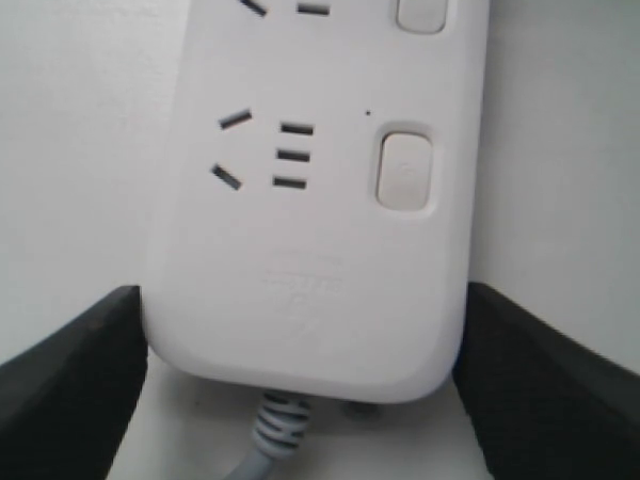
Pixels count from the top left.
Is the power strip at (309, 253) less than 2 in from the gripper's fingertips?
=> Yes.
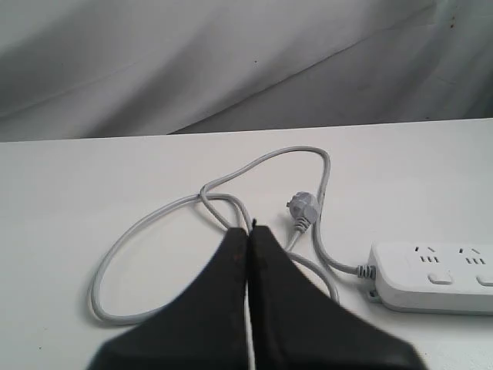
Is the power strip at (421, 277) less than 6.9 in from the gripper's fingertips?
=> No.
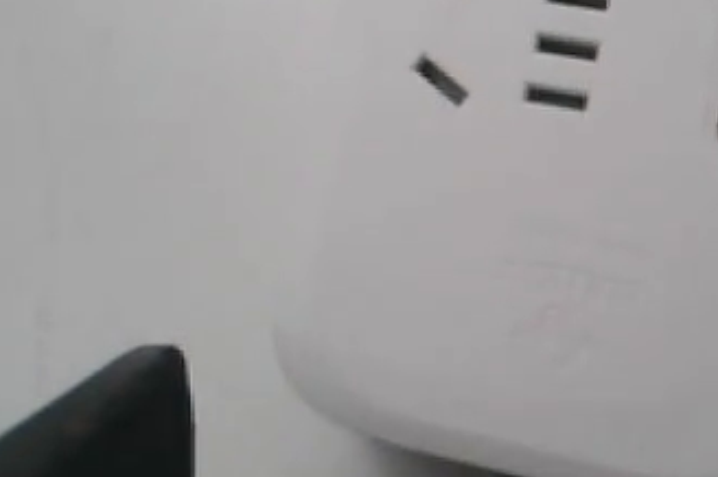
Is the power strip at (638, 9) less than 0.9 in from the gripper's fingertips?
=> No.
